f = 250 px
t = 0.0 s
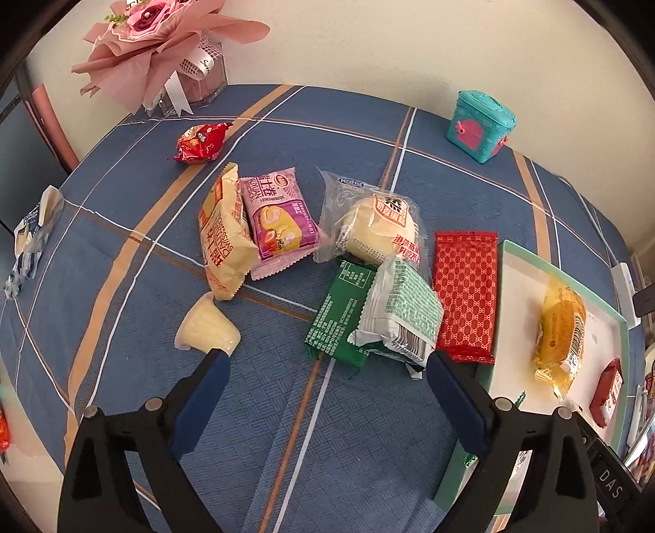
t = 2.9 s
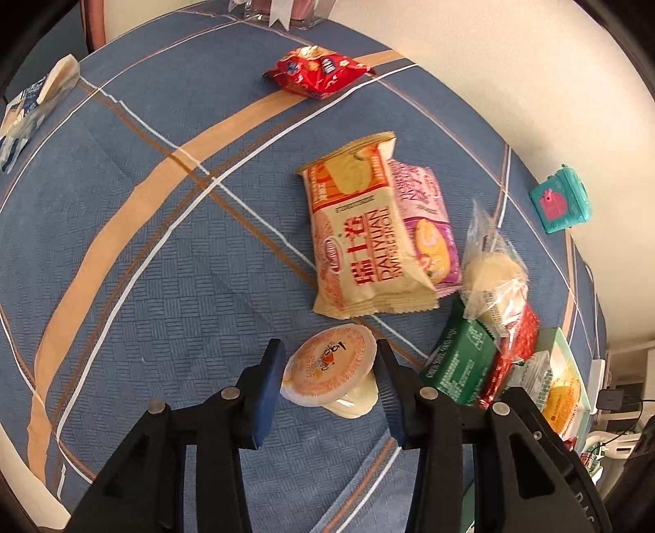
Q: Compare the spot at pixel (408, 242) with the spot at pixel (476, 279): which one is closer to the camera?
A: The spot at pixel (408, 242)
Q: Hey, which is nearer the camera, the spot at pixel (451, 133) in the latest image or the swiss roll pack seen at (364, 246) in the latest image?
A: The swiss roll pack seen at (364, 246) in the latest image
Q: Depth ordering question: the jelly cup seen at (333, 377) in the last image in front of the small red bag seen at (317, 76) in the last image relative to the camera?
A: Yes
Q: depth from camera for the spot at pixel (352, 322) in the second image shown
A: 14.7 centimeters
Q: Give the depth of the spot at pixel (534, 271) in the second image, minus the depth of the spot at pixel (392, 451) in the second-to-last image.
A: 7.4 centimeters
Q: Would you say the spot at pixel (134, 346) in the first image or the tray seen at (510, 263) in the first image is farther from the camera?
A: The tray seen at (510, 263) in the first image
